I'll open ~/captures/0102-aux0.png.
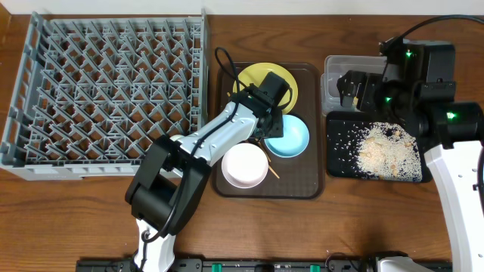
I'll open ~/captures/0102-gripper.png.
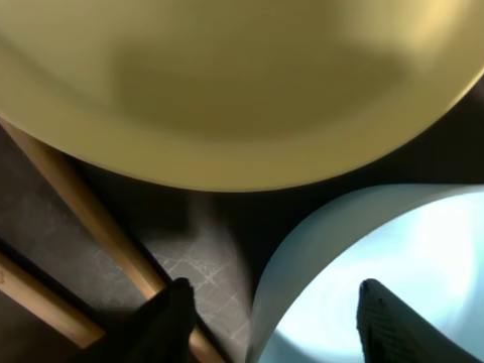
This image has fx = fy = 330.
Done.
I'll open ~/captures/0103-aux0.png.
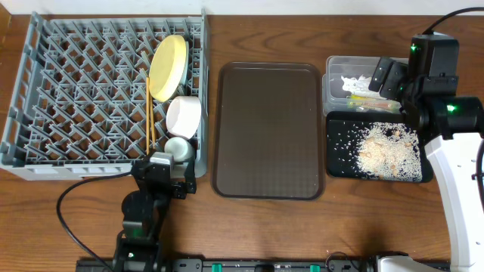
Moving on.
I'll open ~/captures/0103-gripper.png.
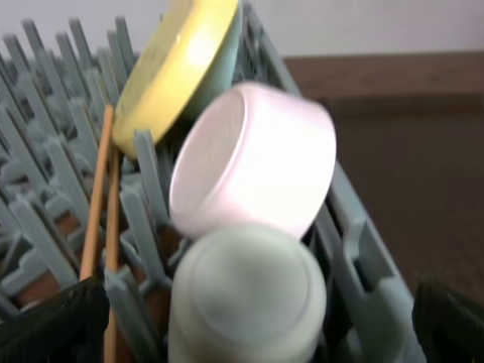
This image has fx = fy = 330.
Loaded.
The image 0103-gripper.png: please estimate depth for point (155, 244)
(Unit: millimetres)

201

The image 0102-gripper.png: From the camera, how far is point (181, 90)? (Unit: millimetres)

99

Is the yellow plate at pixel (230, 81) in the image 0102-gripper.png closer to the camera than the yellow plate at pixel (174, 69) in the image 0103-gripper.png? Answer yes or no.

yes

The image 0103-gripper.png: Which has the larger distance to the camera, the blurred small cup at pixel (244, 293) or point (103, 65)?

point (103, 65)

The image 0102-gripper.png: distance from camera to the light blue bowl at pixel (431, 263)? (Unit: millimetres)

121

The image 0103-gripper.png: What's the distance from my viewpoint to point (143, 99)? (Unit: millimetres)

227

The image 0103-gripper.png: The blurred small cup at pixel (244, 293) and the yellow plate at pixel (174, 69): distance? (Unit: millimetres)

153

